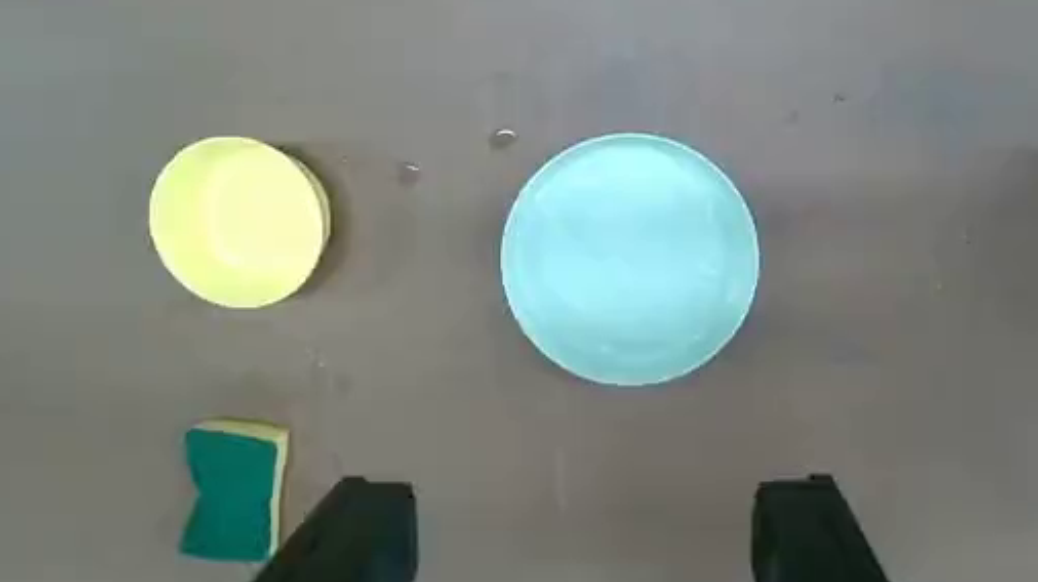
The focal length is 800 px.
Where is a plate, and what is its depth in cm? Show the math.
Location: (630, 261)
Opposite edges: (501, 259), (757, 259)
Apparent size = 757 - 501 = 256 px
Actual size ~ 18.4 cm
Distance = focal length * actual size / apparent size = 800 * 18.4 / 256 = 57.5 cm
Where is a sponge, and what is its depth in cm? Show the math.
Location: (234, 455)
Opposite edges: (195, 486), (279, 493)
Apparent size = sqrt((279 - 195)**2 + (493 - 486)**2) = 84 px
Actual size ~ 6.5 cm
Distance = focal length * actual size / apparent size = 800 * 6.5 / 84 = 61.9 cm
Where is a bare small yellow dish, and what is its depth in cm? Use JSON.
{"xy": [238, 210], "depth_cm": 57.5}
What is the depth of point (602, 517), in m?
0.62
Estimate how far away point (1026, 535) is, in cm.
62.3
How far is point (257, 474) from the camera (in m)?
0.60
